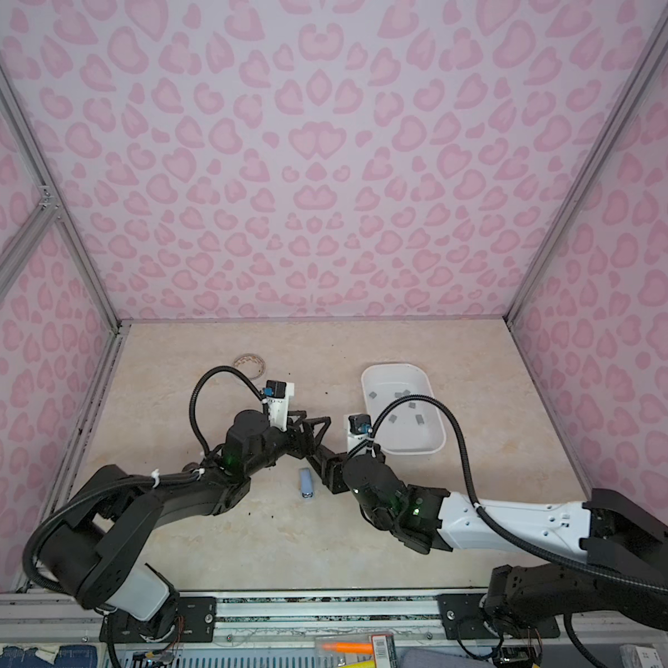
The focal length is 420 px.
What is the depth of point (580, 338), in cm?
100.1
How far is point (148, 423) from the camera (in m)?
1.02
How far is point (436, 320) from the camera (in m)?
1.24
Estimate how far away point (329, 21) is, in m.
0.74
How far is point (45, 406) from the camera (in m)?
0.96
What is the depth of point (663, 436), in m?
0.78
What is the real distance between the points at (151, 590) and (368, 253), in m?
0.88
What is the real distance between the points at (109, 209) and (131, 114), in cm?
23.0
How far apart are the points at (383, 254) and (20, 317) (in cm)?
86.1
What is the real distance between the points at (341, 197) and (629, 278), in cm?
62.3
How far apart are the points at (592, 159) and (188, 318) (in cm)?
107.0
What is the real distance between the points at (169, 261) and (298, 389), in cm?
48.2
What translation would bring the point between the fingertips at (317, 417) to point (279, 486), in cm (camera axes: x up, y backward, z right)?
-16.1, -5.8, -7.9
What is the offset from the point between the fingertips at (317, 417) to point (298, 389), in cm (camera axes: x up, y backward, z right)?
3.9, -22.4, -3.6
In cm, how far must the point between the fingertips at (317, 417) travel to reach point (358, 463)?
23.3
